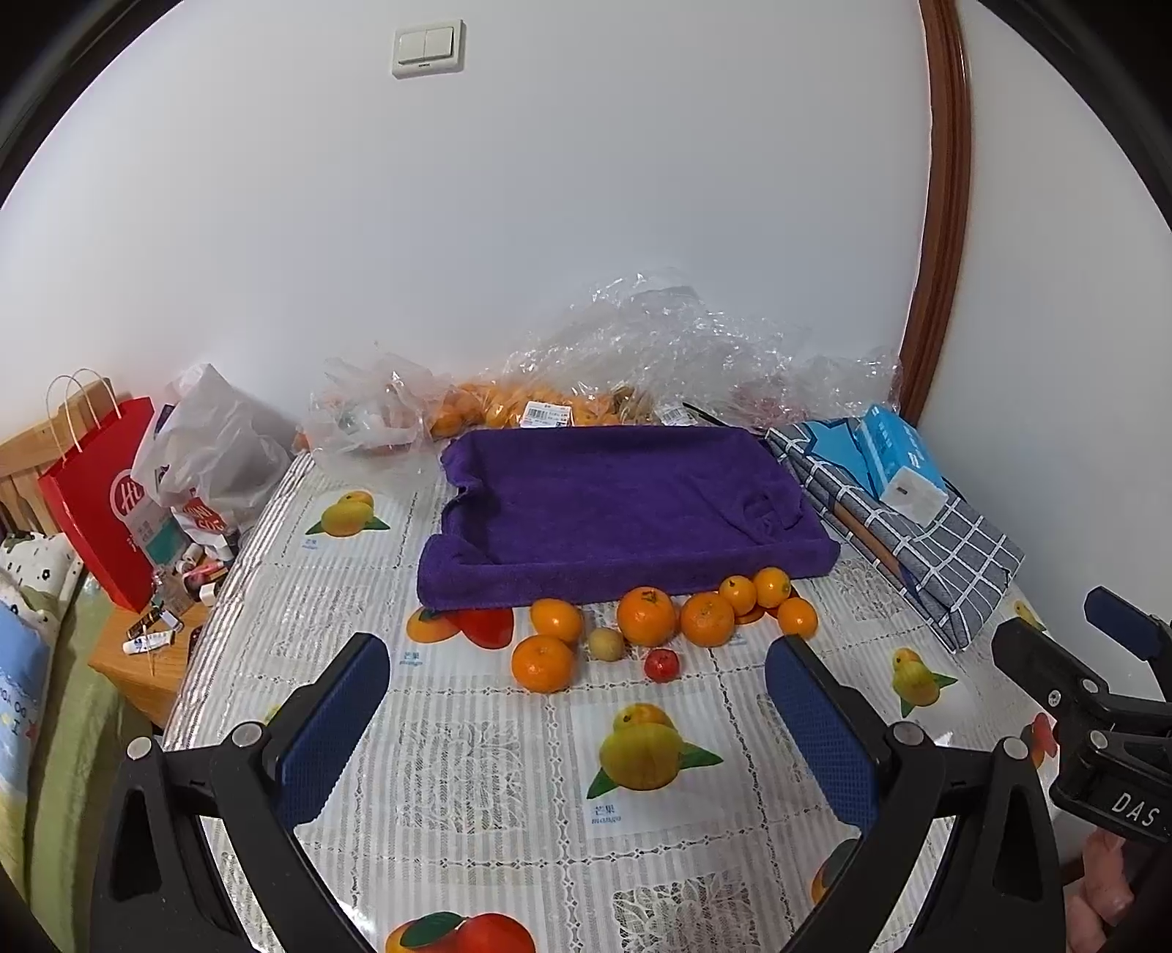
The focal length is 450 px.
### I'd like to know the width of the big orange at pixel 644,616. Measure in cm. A rough figure will do. Spell it out.
Four centimetres

### Guess how far the purple towel at pixel 576,514 is from the lens. Measure in cm. A rough figure will do. Spell it out.
Forty-three centimetres

### What's the camera depth reading for the big orange at pixel 644,616 (cm)? A rough figure will do. Spell it out.
Thirty centimetres

### What's the distance between the small red fruit at pixel 661,666 and the big orange at pixel 644,616 (cm)? A rough figure will do. Spell it out.
Four centimetres

